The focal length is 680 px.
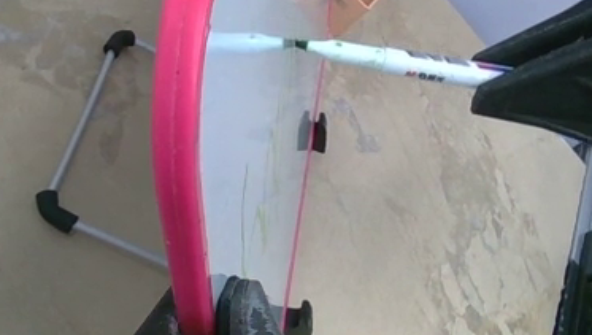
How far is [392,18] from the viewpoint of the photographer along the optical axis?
727 mm

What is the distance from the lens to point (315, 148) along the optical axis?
523 millimetres

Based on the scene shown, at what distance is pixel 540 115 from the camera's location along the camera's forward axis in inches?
10.60

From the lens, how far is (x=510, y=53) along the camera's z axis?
0.868 feet

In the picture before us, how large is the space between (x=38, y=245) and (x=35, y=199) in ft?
0.09

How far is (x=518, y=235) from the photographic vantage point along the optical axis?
26.56 inches

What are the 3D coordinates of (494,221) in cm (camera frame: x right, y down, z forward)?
(18.6, 5.1, 65.7)

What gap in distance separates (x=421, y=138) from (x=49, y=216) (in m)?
0.39

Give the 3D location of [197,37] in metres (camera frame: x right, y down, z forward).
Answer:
(-0.014, -0.019, 0.099)

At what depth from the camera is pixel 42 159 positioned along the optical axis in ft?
1.19

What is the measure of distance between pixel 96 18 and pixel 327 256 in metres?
0.22

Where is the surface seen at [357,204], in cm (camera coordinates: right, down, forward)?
(4.6, 2.8, 52.9)

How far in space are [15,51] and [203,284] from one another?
0.32 m

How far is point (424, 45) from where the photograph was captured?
74.6 centimetres

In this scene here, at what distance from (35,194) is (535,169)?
587 mm

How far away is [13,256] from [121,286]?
0.193 feet

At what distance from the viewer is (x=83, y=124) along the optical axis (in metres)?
0.39

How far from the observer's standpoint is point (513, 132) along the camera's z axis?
0.79 metres
